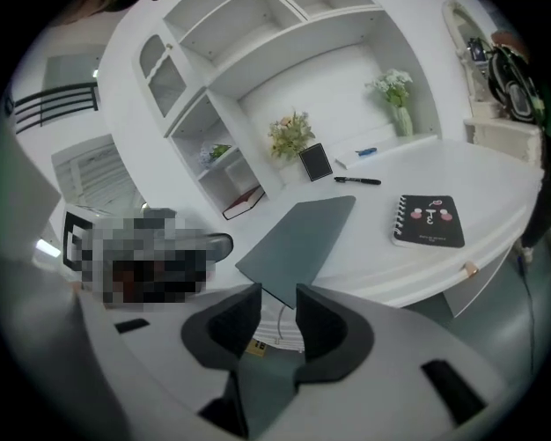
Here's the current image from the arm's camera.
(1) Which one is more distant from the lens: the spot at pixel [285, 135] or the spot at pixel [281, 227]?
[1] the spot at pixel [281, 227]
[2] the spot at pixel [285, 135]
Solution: [2]
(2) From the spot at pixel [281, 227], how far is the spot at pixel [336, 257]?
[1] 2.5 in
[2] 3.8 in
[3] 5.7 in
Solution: [3]
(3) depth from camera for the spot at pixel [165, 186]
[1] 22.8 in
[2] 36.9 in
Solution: [2]
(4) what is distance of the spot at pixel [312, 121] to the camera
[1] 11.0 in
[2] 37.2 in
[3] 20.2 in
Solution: [3]
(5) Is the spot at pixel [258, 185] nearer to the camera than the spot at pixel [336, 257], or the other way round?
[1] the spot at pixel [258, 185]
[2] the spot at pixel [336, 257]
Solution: [2]
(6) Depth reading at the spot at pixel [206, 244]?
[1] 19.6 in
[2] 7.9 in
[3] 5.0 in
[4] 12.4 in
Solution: [3]
